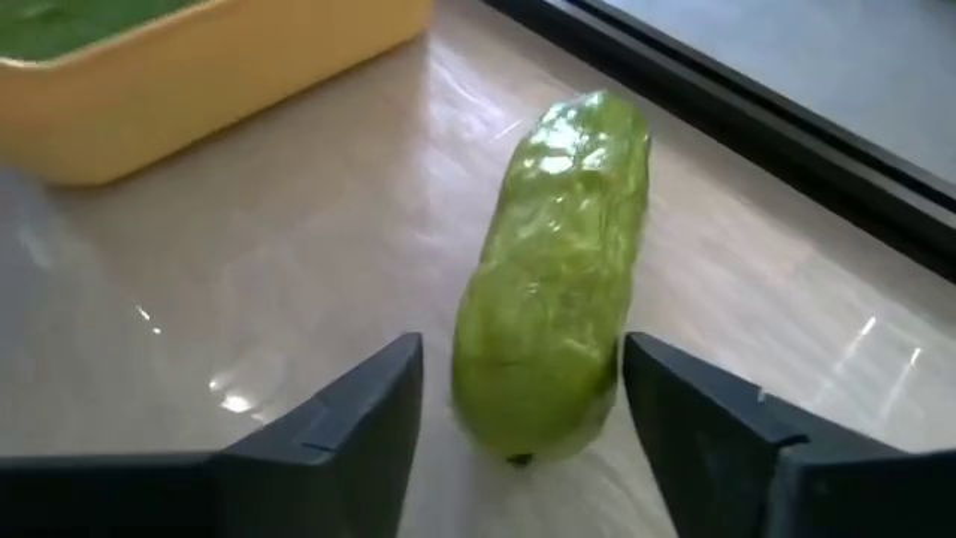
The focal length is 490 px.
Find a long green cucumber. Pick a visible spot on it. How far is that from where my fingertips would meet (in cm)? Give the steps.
Where the fingertips would meet: pixel (532, 353), depth ≈ 10.9 cm
Long green cucumber: pixel (556, 248), depth ≈ 11.5 cm
Forward = object depth − fingertip depth = 11.5 − 10.9 = 0.6 cm
Right of the fingertips ≈ 0.6 cm
Down from the fingertips ≈ -2.4 cm
Total distance = √(forward² + right² + down²) = √(0.6² + 0.6² + (-2.4)²) = 2.5 cm
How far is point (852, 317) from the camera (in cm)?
15.5
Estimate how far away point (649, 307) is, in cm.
15.6
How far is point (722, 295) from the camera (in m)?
0.159
